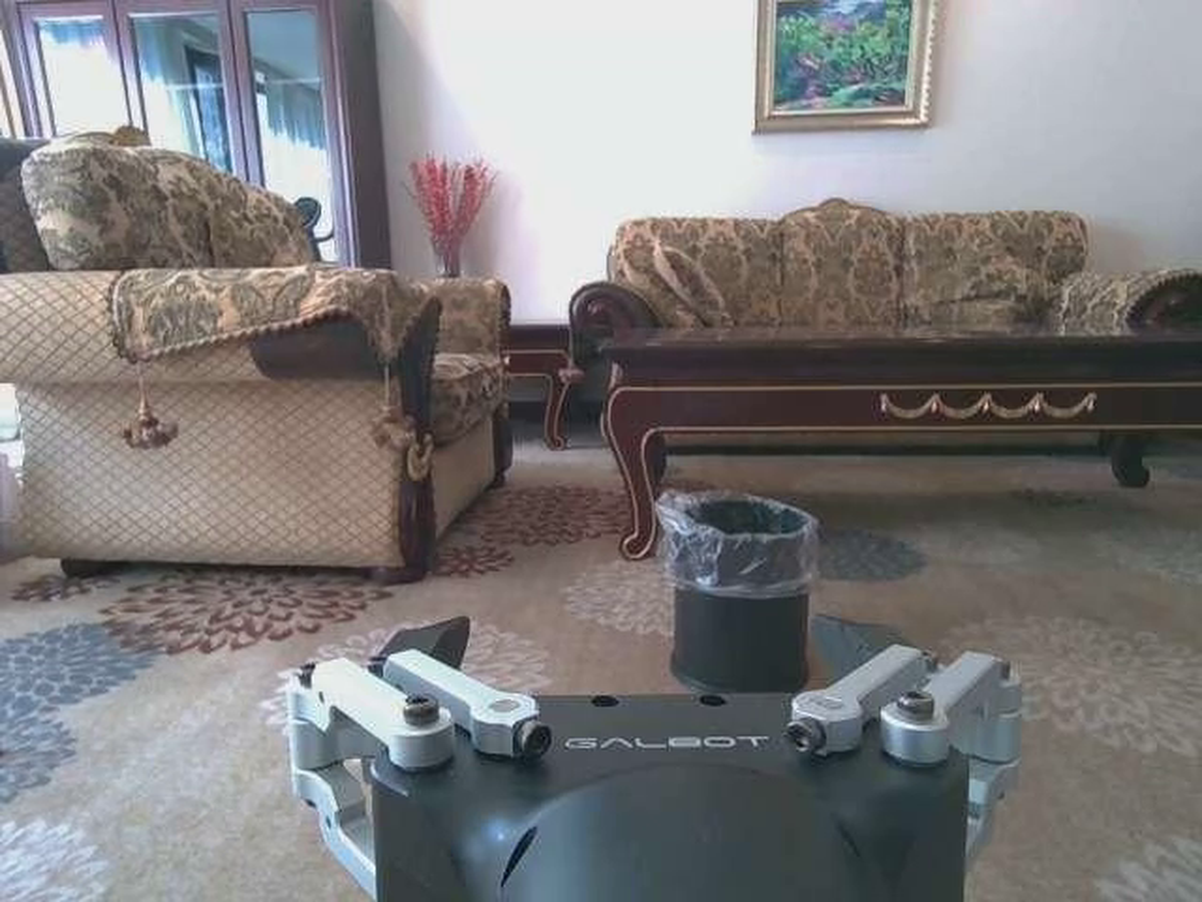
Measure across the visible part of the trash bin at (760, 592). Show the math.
Actual size ~ 19.4 cm
Edge pixels: (675, 592), (808, 592)
Apparent size = 808 - 675 = 133 px
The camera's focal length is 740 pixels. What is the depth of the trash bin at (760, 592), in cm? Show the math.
Distance = focal length * actual size / apparent size = 740 * 19.4 / 133 = 107.9 cm
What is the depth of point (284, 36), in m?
3.100
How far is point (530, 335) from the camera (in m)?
2.849
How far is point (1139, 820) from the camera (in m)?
0.848
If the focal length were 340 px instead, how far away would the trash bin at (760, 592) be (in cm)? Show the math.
Distance = focal length * actual size / apparent size = 340 * 19.4 / 133 = 49.6 cm
